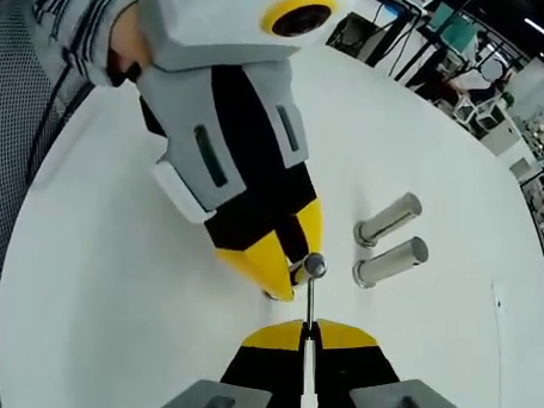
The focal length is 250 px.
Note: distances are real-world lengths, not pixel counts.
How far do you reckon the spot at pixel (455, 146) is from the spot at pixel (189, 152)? About 54.8 cm apart.
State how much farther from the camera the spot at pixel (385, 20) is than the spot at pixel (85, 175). 117.4 cm.
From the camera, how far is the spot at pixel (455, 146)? Approximately 42.7 cm.
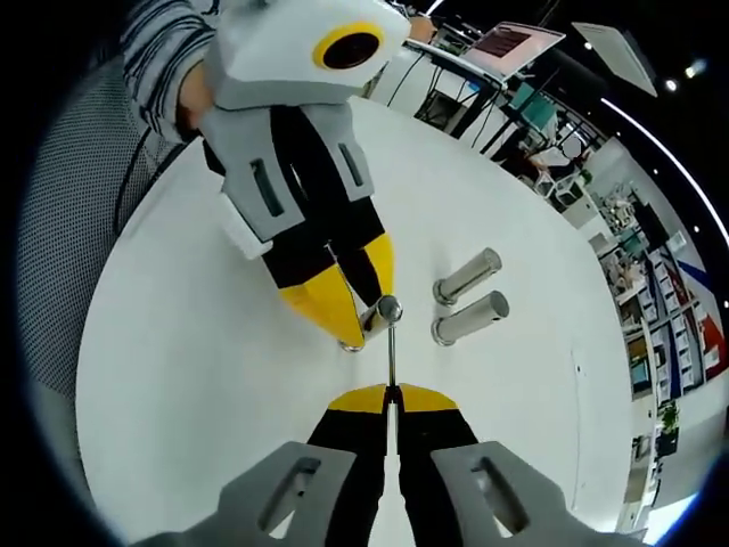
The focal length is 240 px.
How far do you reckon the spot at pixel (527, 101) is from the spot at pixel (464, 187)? About 146.0 cm apart.
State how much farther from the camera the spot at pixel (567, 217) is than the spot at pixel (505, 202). 200.6 cm.
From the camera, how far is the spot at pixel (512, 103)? Approximately 113.2 cm.
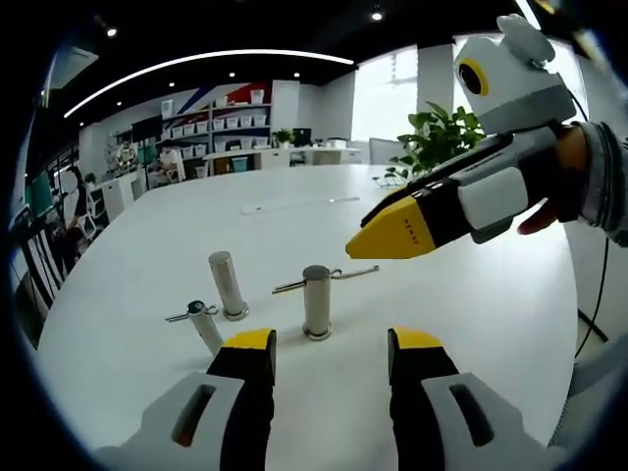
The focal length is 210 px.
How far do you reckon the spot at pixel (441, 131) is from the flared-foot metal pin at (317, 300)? About 76.1 cm apart.
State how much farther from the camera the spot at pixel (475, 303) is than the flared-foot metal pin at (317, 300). 5.1 cm.
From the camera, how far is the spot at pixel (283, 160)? Approximately 268.9 cm.
